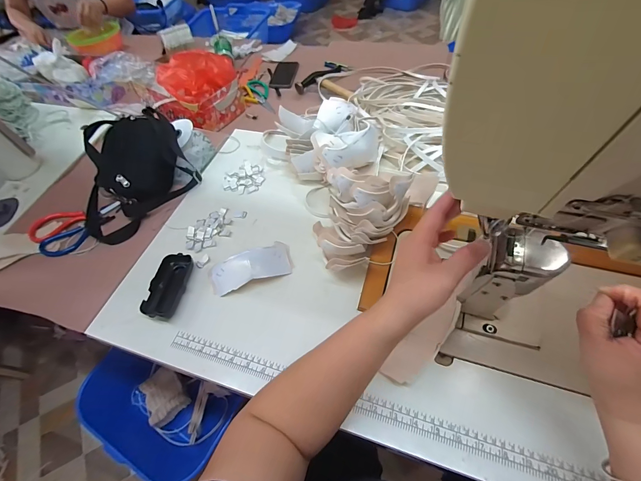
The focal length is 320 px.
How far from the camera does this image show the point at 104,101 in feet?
3.242

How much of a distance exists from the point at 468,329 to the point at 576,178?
0.326 metres

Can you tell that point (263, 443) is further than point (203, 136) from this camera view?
No

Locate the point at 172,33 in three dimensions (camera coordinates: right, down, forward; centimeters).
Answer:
(-54.7, -76.0, 115.6)

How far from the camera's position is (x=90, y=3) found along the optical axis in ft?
3.818

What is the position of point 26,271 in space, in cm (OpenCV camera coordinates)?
(-57.2, 6.0, 60.7)

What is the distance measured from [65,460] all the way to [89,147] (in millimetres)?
1029

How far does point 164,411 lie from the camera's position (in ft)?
3.383

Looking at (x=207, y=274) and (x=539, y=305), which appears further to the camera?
(x=207, y=274)

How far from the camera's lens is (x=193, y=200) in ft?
2.103

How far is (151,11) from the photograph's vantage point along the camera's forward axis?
171.4 cm

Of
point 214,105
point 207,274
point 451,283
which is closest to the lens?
point 451,283

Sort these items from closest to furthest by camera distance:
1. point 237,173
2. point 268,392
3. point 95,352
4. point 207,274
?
point 268,392 → point 207,274 → point 237,173 → point 95,352

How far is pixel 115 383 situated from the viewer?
1.056 metres

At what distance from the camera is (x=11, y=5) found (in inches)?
47.58

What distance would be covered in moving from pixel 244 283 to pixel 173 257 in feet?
0.464

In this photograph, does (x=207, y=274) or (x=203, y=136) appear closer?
(x=207, y=274)

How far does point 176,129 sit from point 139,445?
1021 mm

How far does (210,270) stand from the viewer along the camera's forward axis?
54.2cm

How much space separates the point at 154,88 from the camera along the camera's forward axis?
3.096 feet

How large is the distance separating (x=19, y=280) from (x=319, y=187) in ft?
1.995

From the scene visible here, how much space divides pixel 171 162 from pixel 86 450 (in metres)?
1.006

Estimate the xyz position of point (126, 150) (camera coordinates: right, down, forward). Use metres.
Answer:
(-0.412, -0.190, 0.665)
